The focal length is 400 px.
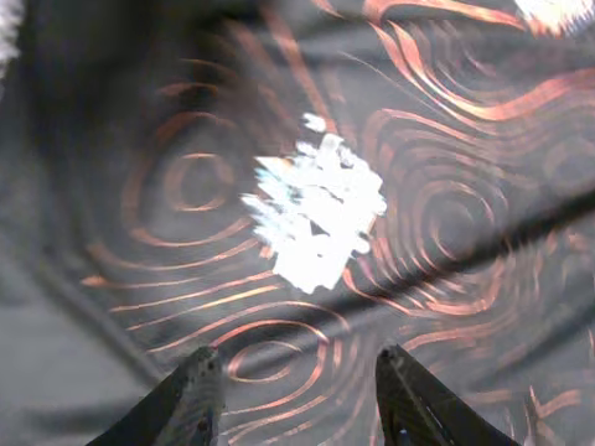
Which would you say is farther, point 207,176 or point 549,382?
point 549,382

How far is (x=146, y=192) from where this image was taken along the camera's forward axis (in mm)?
170

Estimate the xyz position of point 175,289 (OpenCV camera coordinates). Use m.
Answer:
(-0.054, 0.030, 0.180)

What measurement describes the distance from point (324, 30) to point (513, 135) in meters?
0.140

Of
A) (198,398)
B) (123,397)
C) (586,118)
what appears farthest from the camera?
(586,118)

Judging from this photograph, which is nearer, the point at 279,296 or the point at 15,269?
the point at 15,269

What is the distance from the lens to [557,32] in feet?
0.821

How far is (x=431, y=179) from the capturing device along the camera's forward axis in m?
0.227

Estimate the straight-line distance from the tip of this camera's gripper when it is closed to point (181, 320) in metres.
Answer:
0.102

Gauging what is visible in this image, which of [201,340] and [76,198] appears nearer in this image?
[76,198]

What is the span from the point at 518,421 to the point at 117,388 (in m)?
0.274

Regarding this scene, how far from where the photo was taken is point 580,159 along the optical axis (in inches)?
10.86

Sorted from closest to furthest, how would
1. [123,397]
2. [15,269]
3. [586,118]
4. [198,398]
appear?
[198,398]
[15,269]
[123,397]
[586,118]

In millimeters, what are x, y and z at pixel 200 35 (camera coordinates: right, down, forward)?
(-41, -79, 169)

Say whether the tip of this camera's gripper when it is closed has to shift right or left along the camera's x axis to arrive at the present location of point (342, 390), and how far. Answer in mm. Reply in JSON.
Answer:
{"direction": "right", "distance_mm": 25}

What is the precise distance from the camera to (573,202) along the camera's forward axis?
0.914ft

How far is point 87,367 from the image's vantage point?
170 millimetres

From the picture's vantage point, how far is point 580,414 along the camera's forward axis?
318 mm

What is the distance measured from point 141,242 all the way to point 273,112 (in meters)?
0.082

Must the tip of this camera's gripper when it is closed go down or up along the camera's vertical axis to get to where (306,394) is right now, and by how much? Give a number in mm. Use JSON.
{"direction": "down", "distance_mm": 58}

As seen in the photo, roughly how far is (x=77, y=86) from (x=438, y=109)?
0.177 metres

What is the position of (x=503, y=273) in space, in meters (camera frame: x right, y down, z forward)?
(0.135, 0.033, 0.261)

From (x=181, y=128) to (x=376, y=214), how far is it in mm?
108

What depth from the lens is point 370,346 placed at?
0.226m

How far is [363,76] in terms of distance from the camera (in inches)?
7.95

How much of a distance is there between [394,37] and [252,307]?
0.154m

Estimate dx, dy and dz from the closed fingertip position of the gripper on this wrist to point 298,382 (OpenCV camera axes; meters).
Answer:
(0.001, 0.050, 0.116)
